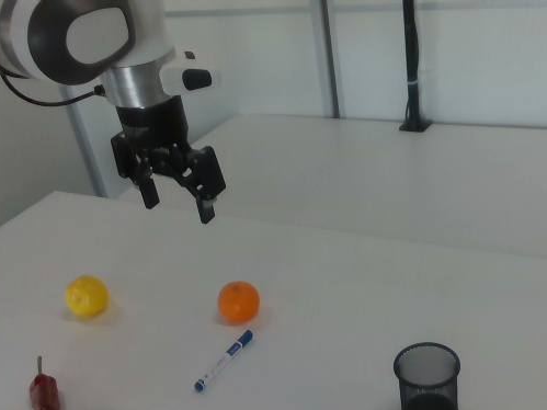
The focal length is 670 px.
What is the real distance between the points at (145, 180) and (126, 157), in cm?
3.8
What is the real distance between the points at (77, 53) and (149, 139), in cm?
15.7
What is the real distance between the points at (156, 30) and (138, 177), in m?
0.209
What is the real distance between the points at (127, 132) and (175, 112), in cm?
6.1
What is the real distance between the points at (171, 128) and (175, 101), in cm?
3.2
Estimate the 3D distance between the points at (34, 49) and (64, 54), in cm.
2.5
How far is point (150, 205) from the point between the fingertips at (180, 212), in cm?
4.4
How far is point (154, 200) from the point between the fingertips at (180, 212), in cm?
4.4
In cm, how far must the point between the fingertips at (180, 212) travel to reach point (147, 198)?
4.7
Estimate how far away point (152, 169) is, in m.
0.833
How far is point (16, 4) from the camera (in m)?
0.612
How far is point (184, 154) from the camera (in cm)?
79.6
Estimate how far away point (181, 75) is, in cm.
73.7
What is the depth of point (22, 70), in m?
0.645
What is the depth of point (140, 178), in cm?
85.4
